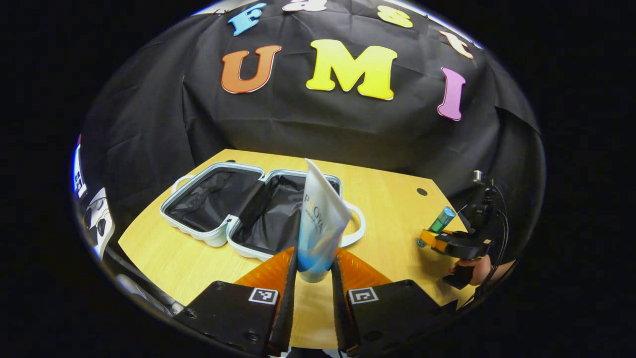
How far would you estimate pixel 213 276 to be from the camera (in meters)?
0.200

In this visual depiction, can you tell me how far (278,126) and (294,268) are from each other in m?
0.631

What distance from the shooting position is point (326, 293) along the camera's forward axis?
0.218 meters

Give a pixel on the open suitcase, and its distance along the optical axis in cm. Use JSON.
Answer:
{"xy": [248, 208], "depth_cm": 31.5}

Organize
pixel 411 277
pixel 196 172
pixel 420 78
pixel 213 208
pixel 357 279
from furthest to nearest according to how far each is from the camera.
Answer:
pixel 196 172 > pixel 420 78 > pixel 213 208 > pixel 411 277 > pixel 357 279

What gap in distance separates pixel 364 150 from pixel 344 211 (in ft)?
1.939

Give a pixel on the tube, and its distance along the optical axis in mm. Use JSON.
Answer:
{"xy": [318, 224], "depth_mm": 93}

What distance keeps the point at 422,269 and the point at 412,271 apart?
33mm

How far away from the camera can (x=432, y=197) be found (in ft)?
1.685

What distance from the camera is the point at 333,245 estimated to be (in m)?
0.094

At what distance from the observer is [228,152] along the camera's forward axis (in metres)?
0.695

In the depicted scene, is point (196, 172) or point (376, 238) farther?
point (196, 172)

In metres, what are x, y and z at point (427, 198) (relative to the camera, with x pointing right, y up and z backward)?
(0.427, -0.079, -0.504)

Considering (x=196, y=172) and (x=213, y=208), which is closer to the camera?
(x=213, y=208)

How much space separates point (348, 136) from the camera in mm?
599

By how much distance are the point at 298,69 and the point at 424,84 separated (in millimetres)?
499

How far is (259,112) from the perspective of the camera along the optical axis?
0.586 metres

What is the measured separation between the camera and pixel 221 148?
0.718 metres

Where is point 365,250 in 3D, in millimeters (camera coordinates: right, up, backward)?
(110, -180, -313)
